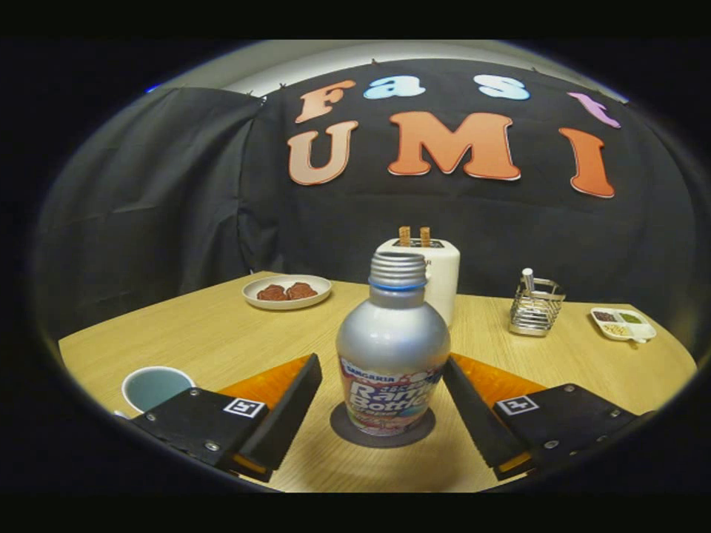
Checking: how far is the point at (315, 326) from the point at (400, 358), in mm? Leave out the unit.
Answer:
299
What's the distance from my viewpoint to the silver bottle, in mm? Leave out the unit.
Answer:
114
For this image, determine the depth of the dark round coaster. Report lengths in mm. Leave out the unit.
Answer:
158
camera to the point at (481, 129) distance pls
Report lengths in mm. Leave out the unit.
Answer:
467
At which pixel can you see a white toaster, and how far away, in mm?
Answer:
(439, 277), 345mm
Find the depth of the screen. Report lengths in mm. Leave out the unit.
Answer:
No screen in view.
